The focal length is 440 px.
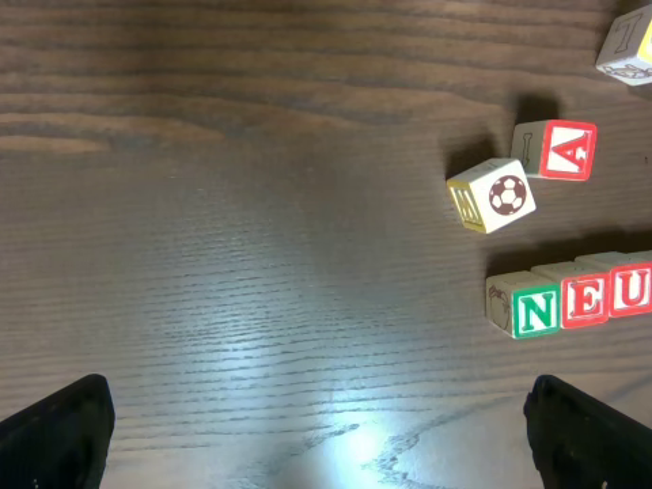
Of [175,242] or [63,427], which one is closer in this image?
[63,427]

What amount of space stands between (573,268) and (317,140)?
6.58 inches

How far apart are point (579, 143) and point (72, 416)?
9.96 inches

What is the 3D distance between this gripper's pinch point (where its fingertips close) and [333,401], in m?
0.188

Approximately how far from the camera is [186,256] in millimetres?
245

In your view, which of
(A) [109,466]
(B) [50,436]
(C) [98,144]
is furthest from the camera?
(A) [109,466]

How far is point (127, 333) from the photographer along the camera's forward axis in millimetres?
247

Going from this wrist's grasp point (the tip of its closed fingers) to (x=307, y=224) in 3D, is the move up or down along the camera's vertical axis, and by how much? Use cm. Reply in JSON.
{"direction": "up", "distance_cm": 4.5}

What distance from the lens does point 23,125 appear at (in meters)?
0.221

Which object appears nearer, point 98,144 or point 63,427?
point 63,427

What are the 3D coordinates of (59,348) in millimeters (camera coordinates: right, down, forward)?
(-150, 58, 243)

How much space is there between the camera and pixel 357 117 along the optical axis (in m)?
0.246

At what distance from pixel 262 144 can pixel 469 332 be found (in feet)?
0.557

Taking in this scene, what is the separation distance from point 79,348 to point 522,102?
11.43 inches

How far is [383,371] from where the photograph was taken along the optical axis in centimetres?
27.4

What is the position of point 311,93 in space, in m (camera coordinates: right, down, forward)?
(-0.008, -0.082, 0.240)

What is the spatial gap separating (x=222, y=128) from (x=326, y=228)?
0.080 meters

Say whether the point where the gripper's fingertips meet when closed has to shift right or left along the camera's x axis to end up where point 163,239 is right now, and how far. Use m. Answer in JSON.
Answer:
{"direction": "left", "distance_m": 0.087}

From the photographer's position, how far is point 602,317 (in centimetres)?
25.3

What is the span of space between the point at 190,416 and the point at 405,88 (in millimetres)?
228

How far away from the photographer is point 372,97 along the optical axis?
24.5 centimetres

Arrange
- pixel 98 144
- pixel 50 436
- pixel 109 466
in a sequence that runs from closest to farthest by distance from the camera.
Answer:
pixel 50 436, pixel 98 144, pixel 109 466

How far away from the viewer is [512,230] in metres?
0.271

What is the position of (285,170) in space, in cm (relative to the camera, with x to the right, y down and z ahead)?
(-2.2, -4.1, 24.5)

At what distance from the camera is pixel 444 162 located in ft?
0.844

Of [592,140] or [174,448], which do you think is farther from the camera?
[174,448]

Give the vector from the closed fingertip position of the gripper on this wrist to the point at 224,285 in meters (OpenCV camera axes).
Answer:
(-0.055, -0.010, 0.155)
